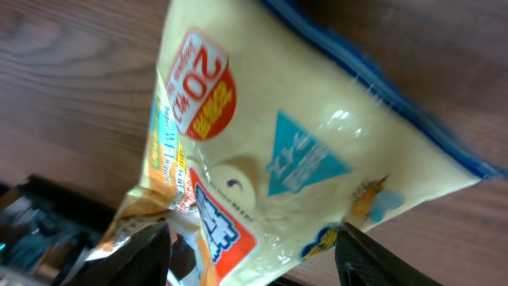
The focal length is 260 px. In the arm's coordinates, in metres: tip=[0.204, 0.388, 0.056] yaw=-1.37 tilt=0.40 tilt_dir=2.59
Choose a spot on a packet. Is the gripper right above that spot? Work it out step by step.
Packet: pixel (316, 153)
Going straight down, the gripper lands at: (253, 229)
Error right in the image ≈ 0.017 m
Error up in the image ≈ 0.026 m
Image right, in the arm's axes = (cos(yaw), sin(yaw)) = (cos(-1.37), sin(-1.37)) = (0.199, -0.980)
Image up, in the arm's axes = (-sin(yaw), cos(yaw)) = (0.980, 0.199)
Move = error right * image right + error up * image up = 0.017 * (0.199, -0.980) + 0.026 * (0.980, 0.199) = (0.029, -0.011) m
New position = tip + move = (0.204, 0.388) + (0.029, -0.011) = (0.233, 0.377) m
Length of the move = sqrt(0.029^2 + (-0.011)^2) = 0.031 m
Lined up (within 0.02 m)? 0.031 >= 0.02, so no
